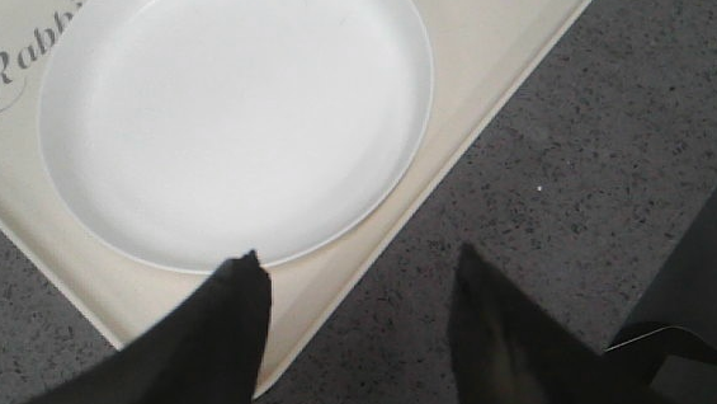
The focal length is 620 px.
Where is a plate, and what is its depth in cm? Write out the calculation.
Pixel: (235, 97)
Edge pixels: (40, 120), (432, 75)
Apparent span = √((432 − 40)² + (120 − 75)²) = 395 px
Physical span ≈ 18.3 cm
Distance from the camera = focal length × physical span ÷ apparent span = 620 × 18.3 ÷ 395 = 28.7 cm
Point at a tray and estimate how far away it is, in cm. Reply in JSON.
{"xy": [491, 33], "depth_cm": 31.1}
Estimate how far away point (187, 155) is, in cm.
29.5
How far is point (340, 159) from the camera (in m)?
0.288
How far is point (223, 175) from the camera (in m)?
0.289
